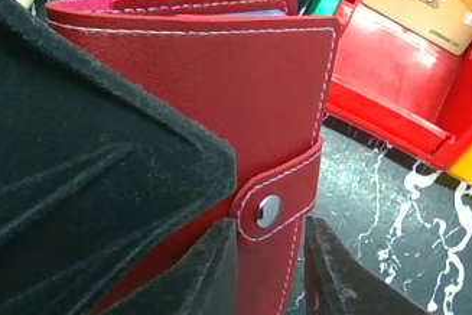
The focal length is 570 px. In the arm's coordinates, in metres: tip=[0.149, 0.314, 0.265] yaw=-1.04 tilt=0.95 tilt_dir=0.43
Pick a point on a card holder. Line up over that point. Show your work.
Card holder: pixel (243, 70)
Where the gripper would land: (266, 233)
Error right in the picture: about -0.009 m
Error up in the picture: about 0.039 m
Picture right, in the arm's axes = (cos(yaw), sin(yaw)) = (cos(-1.04), sin(-1.04)) = (0.506, -0.862)
Picture up, in the arm's axes = (-sin(yaw), cos(yaw)) = (0.862, 0.506)
Move = error right * picture right + error up * picture up = -0.009 * (0.506, -0.862) + 0.039 * (0.862, 0.506) = (0.029, 0.027) m
New position = tip + move = (0.149, 0.314) + (0.029, 0.027) = (0.178, 0.341) m
Length of the move = sqrt(0.029^2 + 0.027^2) = 0.040 m
Lined up before the move (within 0.02 m)? 0.040 >= 0.02, so no
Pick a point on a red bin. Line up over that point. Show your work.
Red bin: pixel (426, 98)
Where the gripper would land: (266, 233)
Error right in the picture: about 0.147 m
Error up in the picture: about 0.086 m
Picture right, in the arm's axes = (cos(yaw), sin(yaw)) = (cos(-1.04), sin(-1.04)) = (0.506, -0.862)
Picture up, in the arm's axes = (-sin(yaw), cos(yaw)) = (0.862, 0.506)
Move = error right * picture right + error up * picture up = 0.147 * (0.506, -0.862) + 0.086 * (0.862, 0.506) = (0.149, -0.083) m
New position = tip + move = (0.149, 0.314) + (0.149, -0.083) = (0.298, 0.231) m
Length of the move = sqrt(0.149^2 + (-0.083)^2) = 0.171 m
Lined up before the move (within 0.02 m)? 0.171 >= 0.02, so no
